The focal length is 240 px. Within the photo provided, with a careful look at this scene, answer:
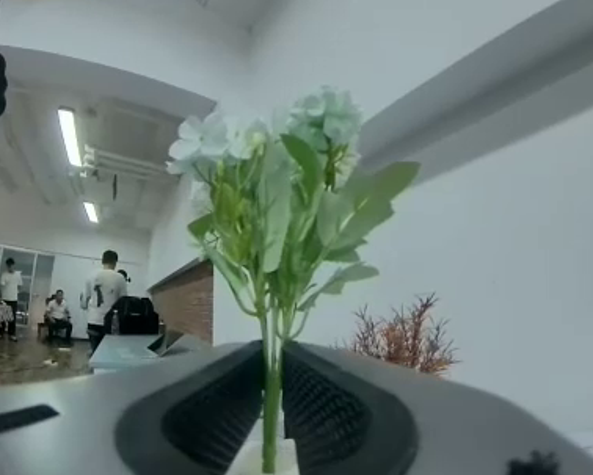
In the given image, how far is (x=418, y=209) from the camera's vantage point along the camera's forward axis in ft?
1.938

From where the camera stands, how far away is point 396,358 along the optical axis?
349mm

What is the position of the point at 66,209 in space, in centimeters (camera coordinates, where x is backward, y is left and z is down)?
(-341.9, 448.1, -50.6)

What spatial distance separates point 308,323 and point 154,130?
2.530 meters

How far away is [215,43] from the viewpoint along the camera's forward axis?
1.223m

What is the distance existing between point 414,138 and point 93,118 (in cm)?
285.3

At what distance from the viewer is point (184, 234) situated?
2.070m

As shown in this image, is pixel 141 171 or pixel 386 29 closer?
pixel 386 29

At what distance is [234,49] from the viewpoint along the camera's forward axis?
1311 millimetres

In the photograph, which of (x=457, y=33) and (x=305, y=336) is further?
(x=305, y=336)

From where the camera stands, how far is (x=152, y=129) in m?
2.143

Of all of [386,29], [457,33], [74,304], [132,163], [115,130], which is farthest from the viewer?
[74,304]

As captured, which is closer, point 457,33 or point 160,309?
point 457,33

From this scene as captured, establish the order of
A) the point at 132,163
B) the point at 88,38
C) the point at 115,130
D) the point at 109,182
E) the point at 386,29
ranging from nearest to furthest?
the point at 386,29 < the point at 88,38 < the point at 115,130 < the point at 132,163 < the point at 109,182

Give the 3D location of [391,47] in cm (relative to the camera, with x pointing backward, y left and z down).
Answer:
(-50.2, -26.1, -49.6)

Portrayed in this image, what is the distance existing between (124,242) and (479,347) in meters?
5.256

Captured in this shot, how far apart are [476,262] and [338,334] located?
0.469m

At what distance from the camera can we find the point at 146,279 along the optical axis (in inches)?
166.15

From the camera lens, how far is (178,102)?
3.643ft

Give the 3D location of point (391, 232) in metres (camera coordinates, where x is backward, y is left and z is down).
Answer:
(-0.649, -0.268, -0.012)

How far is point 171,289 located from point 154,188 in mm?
1474

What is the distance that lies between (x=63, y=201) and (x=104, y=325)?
11.771 ft

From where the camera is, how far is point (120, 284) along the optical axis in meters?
2.000
